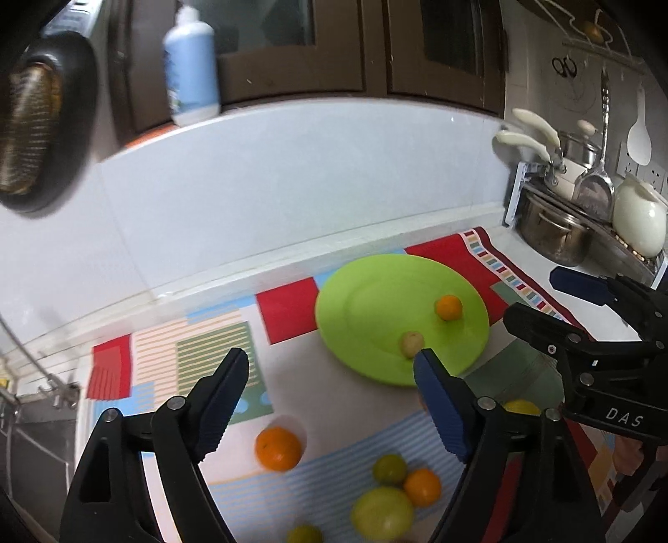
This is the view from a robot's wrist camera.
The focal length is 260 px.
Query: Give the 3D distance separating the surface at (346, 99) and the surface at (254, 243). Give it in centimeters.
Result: 23.0 cm.
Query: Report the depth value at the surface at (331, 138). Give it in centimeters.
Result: 27.9 cm.
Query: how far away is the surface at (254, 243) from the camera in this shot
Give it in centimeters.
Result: 32.4 cm.
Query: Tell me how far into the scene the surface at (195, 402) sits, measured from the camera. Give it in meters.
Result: 0.071 m.
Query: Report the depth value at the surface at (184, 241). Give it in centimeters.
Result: 27.9 cm.
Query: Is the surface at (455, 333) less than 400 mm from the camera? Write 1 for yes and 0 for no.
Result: 1
